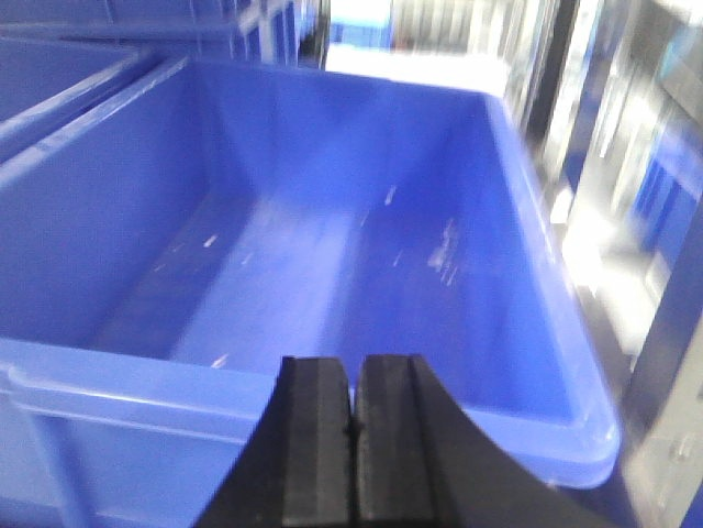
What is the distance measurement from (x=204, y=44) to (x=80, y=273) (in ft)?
1.057

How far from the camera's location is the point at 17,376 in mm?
219

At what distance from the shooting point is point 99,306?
463 mm

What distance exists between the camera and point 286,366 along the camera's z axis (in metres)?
0.107

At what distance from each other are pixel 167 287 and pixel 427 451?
0.481m

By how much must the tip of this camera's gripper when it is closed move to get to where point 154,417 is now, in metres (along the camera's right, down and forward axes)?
(-0.076, 0.036, 0.090)

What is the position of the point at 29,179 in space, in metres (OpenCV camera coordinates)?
(-0.214, -0.043, 0.364)

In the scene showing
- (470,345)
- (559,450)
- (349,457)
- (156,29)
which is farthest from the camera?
(156,29)

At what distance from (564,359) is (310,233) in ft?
1.377

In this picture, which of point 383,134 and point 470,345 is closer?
point 470,345

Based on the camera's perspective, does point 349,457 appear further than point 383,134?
No

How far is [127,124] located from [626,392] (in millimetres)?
477

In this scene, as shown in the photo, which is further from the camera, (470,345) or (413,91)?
(413,91)

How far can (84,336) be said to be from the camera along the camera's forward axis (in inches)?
17.47

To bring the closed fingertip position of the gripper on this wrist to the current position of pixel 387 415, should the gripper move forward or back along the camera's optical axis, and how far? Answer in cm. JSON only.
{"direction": "back", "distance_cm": 2.4}

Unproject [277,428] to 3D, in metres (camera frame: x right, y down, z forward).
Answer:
(-0.013, 0.030, 0.090)

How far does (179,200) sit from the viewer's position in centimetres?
61.0

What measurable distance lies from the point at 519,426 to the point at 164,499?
182mm

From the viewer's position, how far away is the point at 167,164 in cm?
57.0

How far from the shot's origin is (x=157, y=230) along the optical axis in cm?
55.9

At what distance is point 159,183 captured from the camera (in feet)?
1.823

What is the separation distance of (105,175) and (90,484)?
26.2 centimetres

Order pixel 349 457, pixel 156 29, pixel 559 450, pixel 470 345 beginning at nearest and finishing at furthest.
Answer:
pixel 349 457 → pixel 559 450 → pixel 470 345 → pixel 156 29

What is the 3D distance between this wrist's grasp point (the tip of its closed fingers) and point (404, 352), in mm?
372

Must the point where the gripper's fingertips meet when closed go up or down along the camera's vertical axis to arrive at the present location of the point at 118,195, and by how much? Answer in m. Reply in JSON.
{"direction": "up", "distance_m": 0.074}

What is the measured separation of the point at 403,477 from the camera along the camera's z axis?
0.082 metres

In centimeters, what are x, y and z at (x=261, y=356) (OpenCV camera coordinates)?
(-7.7, 9.4, 46.2)
